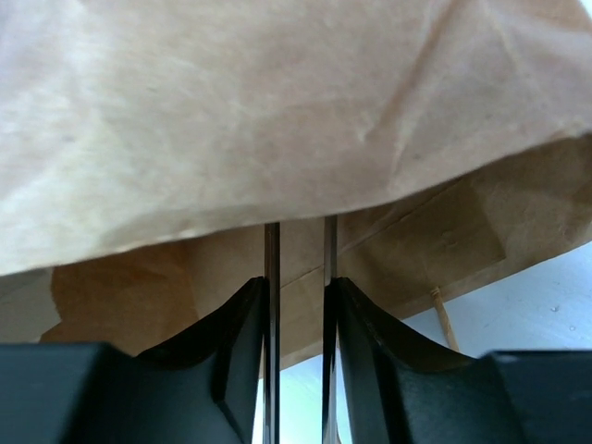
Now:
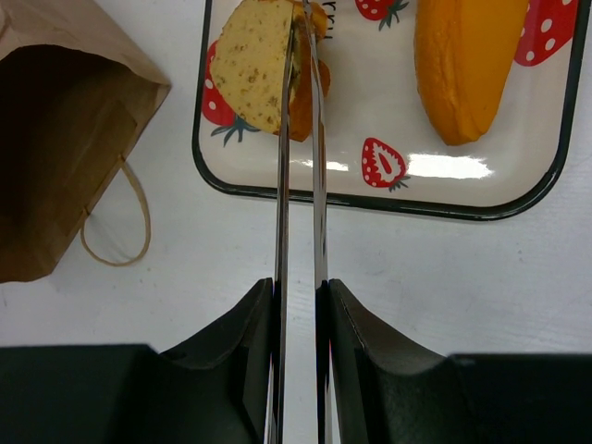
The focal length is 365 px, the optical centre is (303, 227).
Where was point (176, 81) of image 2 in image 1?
out of view
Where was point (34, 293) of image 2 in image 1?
hidden
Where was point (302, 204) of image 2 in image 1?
out of view
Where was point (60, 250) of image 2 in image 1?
hidden
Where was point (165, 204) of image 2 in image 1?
hidden
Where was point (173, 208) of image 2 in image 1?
hidden
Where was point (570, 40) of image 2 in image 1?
out of view
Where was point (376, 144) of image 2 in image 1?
out of view
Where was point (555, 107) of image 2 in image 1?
out of view
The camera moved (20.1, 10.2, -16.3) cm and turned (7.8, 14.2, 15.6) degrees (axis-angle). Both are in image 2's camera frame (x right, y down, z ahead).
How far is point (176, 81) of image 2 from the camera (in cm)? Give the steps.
In image 1: out of view, so can't triangulate
Estimated depth ≈ 33.1 cm
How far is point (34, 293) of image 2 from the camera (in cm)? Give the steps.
In image 1: hidden, so can't triangulate
Estimated depth ≈ 41.3 cm
